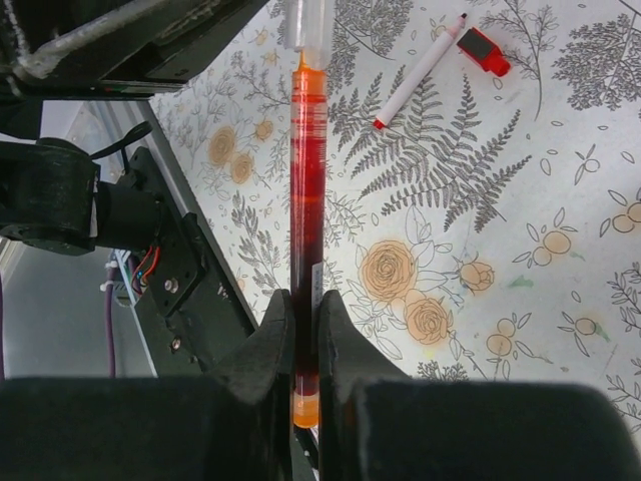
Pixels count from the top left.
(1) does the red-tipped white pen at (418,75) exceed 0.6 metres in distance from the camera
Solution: Nope.
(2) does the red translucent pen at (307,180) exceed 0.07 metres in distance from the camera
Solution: Yep.
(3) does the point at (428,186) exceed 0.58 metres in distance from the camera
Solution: Nope.
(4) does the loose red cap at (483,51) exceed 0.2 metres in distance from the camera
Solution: Yep.
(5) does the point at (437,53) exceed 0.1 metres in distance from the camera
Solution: Yep.
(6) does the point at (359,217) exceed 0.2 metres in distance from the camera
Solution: Yep.
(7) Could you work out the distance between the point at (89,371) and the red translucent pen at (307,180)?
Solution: 0.495 metres.
